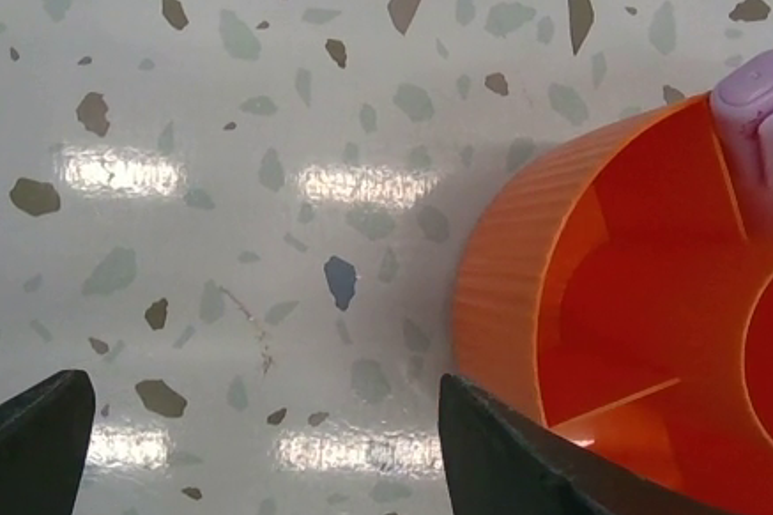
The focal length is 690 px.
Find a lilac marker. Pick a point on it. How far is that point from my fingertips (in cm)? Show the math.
Where the fingertips would meet: pixel (263, 385), depth ≈ 14.8 cm
Lilac marker: pixel (763, 107), depth ≈ 17.2 cm
Forward = object depth − fingertip depth = 17.2 − 14.8 = 2.4 cm
Right of the fingertips ≈ 12.5 cm
Down from the fingertips ≈ -6.6 cm
Distance = √(forward² + right² + down²) = √(2.4² + 12.5² + (-6.6)²) = 14.3 cm
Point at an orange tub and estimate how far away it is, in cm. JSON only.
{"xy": [673, 340], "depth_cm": 19.6}
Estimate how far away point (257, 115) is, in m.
0.272
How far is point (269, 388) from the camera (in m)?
0.276
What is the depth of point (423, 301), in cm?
28.3
